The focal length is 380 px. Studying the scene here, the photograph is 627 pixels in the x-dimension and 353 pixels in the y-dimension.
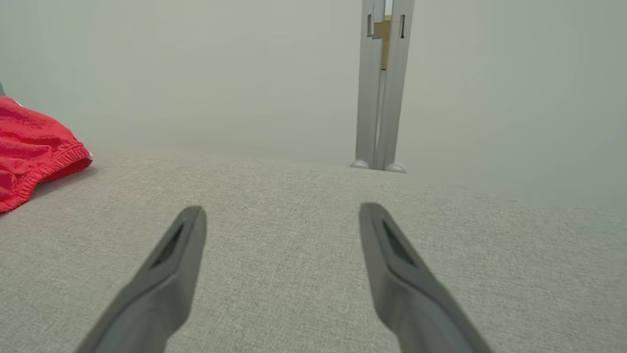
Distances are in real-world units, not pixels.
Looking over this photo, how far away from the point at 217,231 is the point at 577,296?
0.267 m

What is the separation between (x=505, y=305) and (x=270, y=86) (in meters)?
0.590

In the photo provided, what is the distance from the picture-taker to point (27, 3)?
0.808m

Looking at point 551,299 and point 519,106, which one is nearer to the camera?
point 551,299

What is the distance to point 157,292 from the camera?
76 millimetres

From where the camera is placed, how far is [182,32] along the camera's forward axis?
74.7 cm

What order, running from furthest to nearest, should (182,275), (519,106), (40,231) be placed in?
(519,106) > (40,231) > (182,275)

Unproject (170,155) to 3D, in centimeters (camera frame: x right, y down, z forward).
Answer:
(-19.0, -2.8, 49.2)

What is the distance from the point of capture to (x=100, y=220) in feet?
1.132

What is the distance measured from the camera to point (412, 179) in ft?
1.417

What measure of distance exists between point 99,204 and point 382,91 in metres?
0.506

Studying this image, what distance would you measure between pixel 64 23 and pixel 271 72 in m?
0.507

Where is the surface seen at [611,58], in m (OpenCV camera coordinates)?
(0.427, -0.169, 0.596)

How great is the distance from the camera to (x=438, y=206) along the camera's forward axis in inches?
14.88

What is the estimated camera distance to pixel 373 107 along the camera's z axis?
0.718 meters

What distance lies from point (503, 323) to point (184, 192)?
30.0 cm

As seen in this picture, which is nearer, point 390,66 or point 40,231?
point 40,231

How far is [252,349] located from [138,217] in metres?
0.190

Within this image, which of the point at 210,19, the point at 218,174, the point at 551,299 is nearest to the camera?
the point at 551,299

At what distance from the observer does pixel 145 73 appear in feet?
2.655

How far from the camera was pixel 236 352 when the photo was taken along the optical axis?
225 mm

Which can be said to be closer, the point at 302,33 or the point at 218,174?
the point at 218,174

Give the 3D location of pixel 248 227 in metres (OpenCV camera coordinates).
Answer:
(-0.057, 0.045, 0.333)
